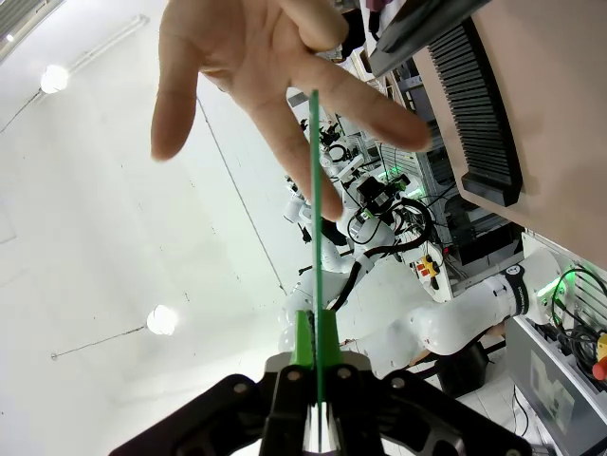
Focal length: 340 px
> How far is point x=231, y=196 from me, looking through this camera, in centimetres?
about 482.1 centimetres
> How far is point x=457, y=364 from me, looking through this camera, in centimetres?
about 254.2 centimetres
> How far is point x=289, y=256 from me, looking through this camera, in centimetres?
about 531.1 centimetres
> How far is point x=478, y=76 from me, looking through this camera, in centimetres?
about 47.5 centimetres
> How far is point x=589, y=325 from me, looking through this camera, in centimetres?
about 56.9 centimetres
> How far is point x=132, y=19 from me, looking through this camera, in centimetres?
about 364.9 centimetres
